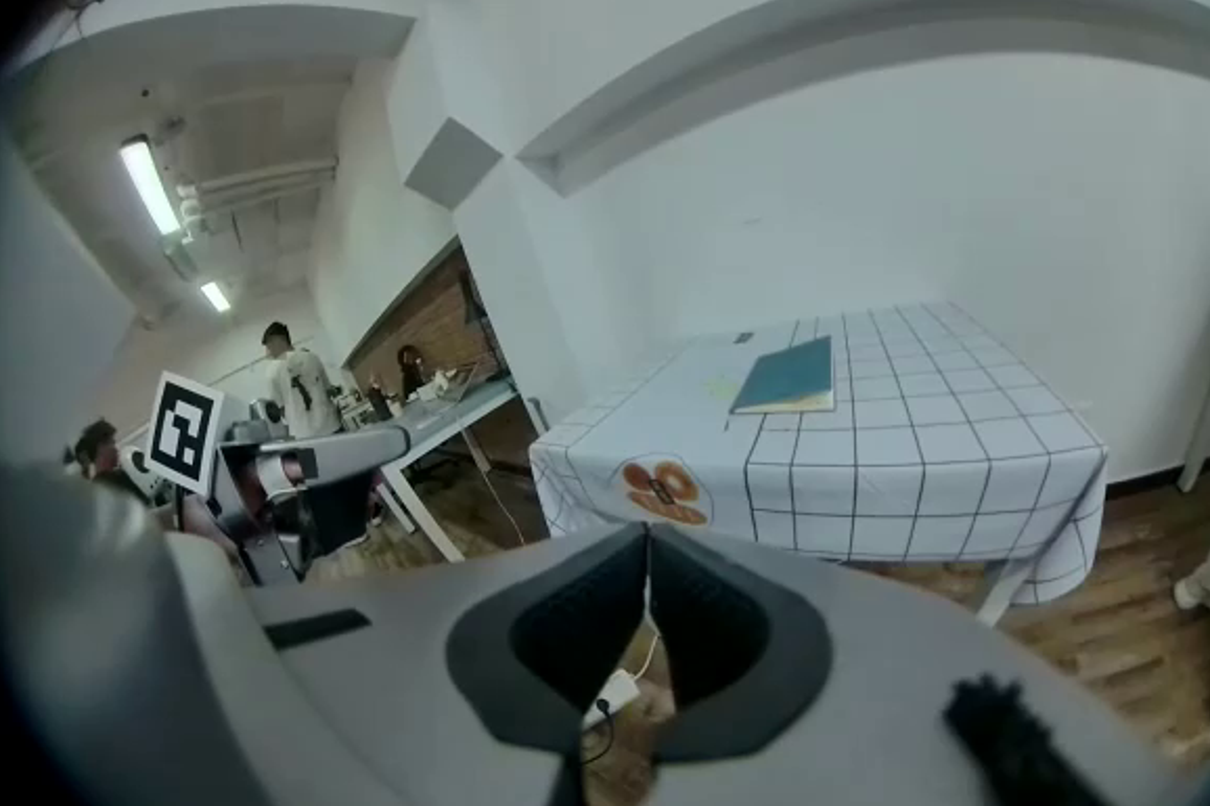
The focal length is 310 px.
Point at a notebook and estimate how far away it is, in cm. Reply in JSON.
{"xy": [788, 375], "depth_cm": 48.9}
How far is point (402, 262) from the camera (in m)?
1.471
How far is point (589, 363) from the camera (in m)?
1.023
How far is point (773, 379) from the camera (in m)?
0.496
